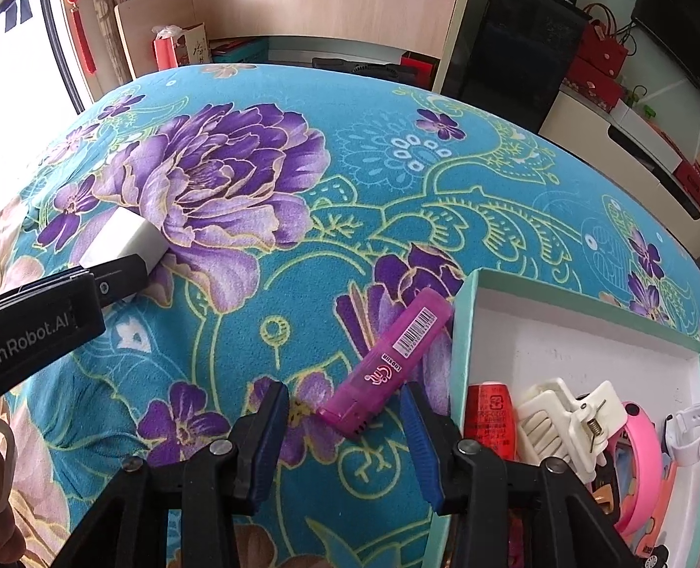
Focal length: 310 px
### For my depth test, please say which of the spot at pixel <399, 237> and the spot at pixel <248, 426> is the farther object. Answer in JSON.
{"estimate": "spot at pixel <399, 237>"}

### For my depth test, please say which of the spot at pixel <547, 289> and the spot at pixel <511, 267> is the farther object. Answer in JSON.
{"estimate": "spot at pixel <511, 267>"}

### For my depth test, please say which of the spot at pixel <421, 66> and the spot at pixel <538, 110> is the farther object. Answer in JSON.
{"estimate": "spot at pixel <421, 66>"}

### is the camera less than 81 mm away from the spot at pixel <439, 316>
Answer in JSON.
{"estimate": false}

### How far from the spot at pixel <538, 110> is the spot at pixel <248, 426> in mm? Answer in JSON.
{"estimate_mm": 1282}

